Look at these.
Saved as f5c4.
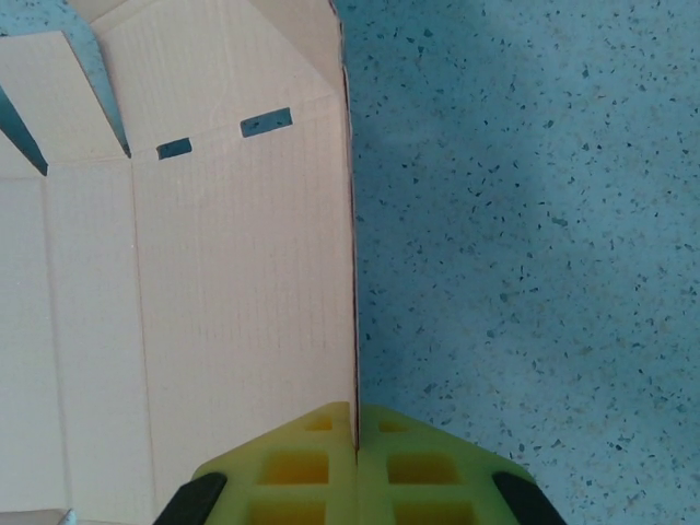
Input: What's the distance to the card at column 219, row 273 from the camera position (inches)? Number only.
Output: 6.4
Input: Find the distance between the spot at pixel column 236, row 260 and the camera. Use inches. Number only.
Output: 6.4
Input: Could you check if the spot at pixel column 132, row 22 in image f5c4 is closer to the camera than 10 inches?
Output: yes
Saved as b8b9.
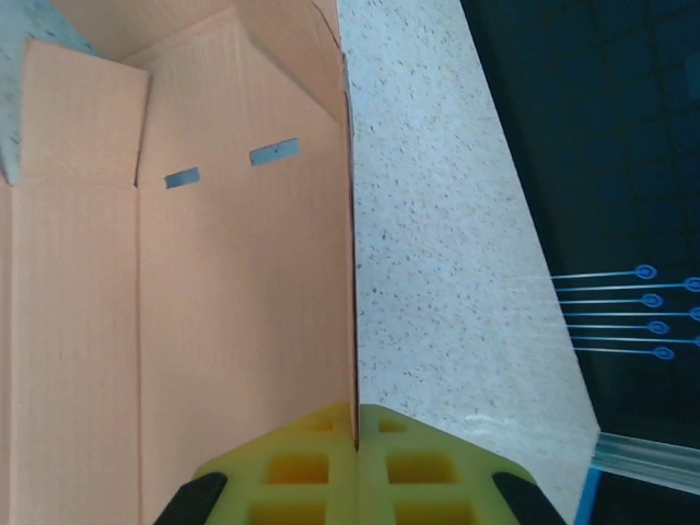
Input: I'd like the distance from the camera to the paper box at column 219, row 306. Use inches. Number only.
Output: 5.8
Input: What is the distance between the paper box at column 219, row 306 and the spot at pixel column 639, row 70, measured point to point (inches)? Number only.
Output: 15.4
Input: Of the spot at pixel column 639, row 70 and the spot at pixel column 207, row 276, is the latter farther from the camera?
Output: no
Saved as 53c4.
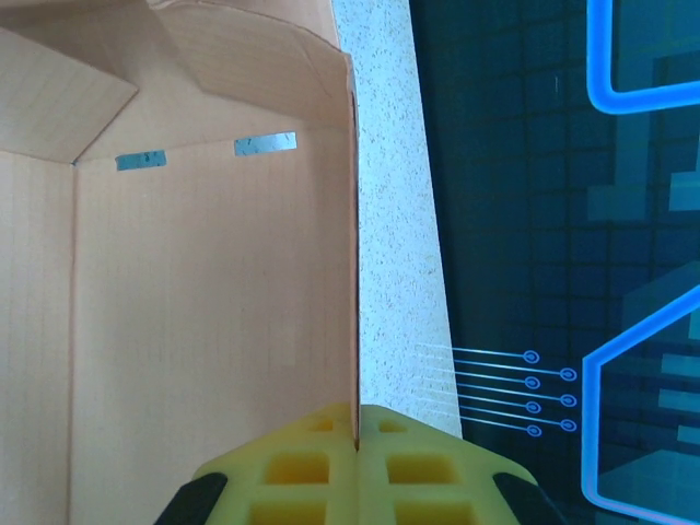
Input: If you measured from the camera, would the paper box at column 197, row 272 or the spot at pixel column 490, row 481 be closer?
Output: spot at pixel column 490, row 481
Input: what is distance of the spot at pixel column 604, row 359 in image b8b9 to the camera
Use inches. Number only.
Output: 20.8
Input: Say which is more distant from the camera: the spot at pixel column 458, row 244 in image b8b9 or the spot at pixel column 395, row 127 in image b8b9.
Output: spot at pixel column 458, row 244 in image b8b9
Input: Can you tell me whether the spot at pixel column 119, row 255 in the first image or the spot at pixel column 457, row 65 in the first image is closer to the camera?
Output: spot at pixel column 119, row 255 in the first image
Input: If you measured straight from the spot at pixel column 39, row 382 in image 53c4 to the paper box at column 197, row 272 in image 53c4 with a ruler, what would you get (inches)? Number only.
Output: 2.4
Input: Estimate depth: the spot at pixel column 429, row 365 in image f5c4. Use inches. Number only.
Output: 7.4
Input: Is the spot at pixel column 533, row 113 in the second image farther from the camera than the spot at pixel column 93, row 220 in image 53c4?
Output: yes
